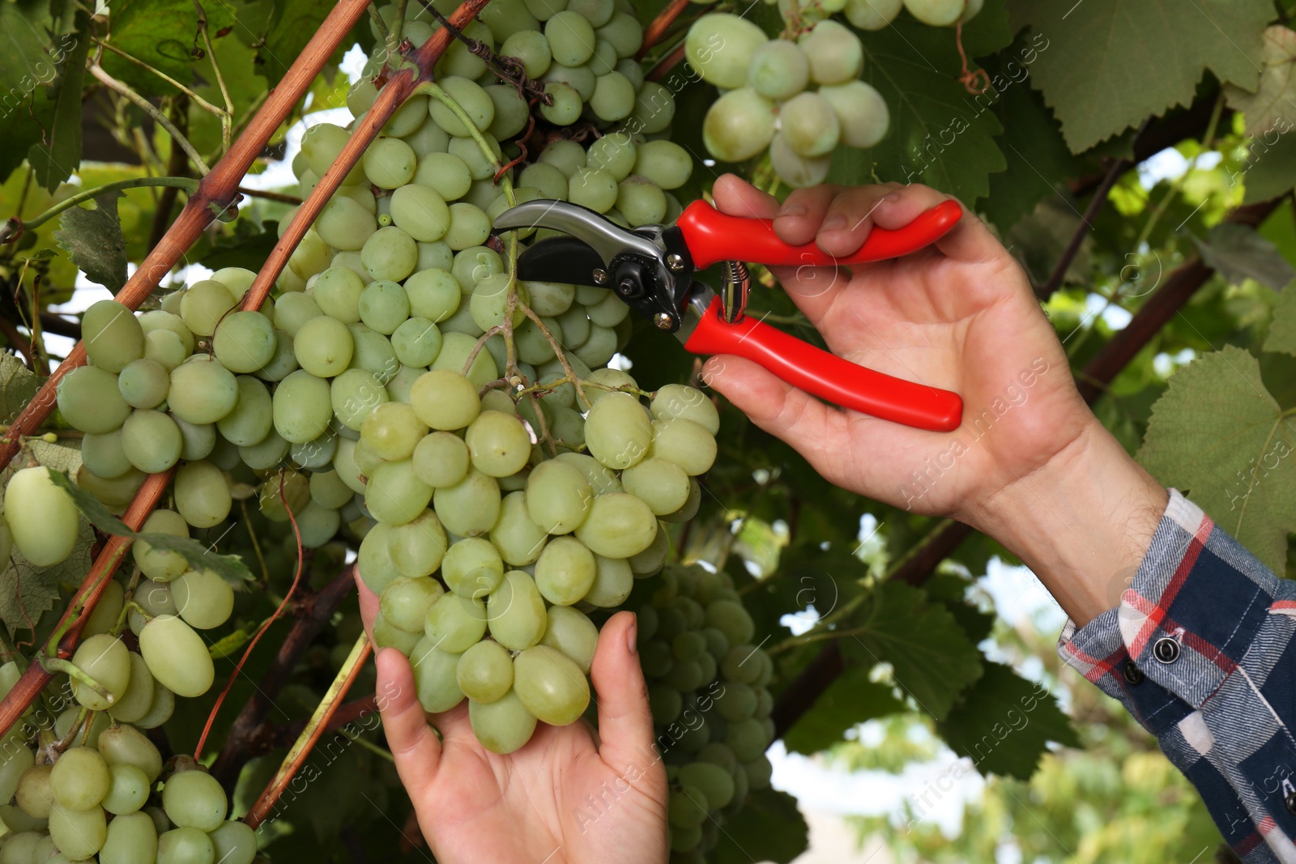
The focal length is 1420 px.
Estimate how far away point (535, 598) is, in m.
0.518
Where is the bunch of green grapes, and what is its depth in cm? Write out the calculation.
Location: (517, 535)
Opposite edges: (416, 680), (634, 382)
Apparent size = sqrt((634 - 416)^2 + (680 - 382)^2) = 369 px
True size ≈ 13.6 cm
Depth = focal length * true size / apparent size = 1420 * 13.6 / 369 = 52.3 cm
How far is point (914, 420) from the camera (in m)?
0.610
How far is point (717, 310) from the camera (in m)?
0.590
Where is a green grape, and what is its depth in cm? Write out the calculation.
Location: (176, 656)
Opposite edges: (151, 621), (204, 692)
Apparent size = sqrt((204 - 151)^2 + (692 - 621)^2) = 89 px
True size ≈ 3.3 cm
Depth = focal length * true size / apparent size = 1420 * 3.3 / 89 = 52.7 cm
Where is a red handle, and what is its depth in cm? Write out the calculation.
Location: (771, 250)
Opposite edges: (686, 240), (956, 224)
Apparent size = sqrt((956 - 686)^2 + (240 - 224)^2) = 270 px
True size ≈ 10.9 cm
Depth = focal length * true size / apparent size = 1420 * 10.9 / 270 = 57.3 cm
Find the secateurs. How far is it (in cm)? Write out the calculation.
Location: (721, 317)
Opposite edges: (499, 216), (962, 403)
Apparent size = sqrt((962 - 499)^2 + (403 - 216)^2) = 499 px
True size ≈ 20.2 cm
Depth = focal length * true size / apparent size = 1420 * 20.2 / 499 = 57.5 cm
